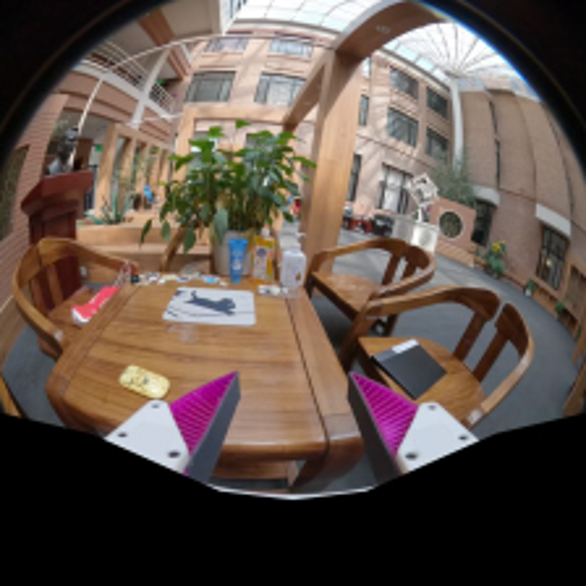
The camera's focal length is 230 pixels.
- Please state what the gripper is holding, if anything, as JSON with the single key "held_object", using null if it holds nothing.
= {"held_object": null}
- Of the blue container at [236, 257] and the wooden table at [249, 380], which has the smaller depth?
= wooden table
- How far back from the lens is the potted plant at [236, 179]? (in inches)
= 46
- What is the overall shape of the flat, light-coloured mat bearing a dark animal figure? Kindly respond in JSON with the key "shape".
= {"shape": "rectangular"}
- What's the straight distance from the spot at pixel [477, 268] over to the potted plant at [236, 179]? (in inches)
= 322
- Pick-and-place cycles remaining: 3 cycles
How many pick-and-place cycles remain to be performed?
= There are 3 cycles remaining.
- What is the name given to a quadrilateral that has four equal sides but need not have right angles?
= Such a quadrilateral is called a rhombus.
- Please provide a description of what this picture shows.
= The picture shows a wide-angle view of a wooden table with chairs around it and various small items and a leafy green plant near its far side, set in a bright atrium with a glass roof, with two gripper fingers in the foreground.
